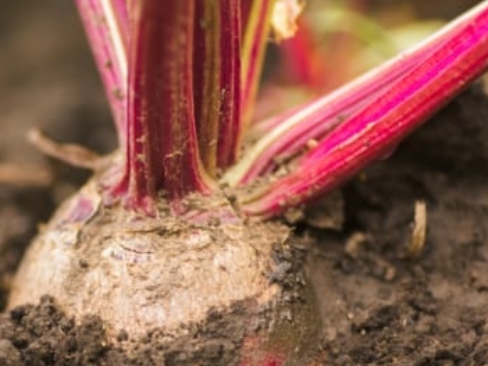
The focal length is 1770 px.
Q1. Compute the depth of the beet root vegetable near <185, 292> in camera coordinates. Use inches.
A1. 14.1 inches

Q2. Does the surface at <196, 153> fall at a range of less than 10 inches from the camera? Reply YES or NO.
A2. NO

Q3. Quick one: depth of the surface at <167, 160>, in inches?
A3. 14.2 inches

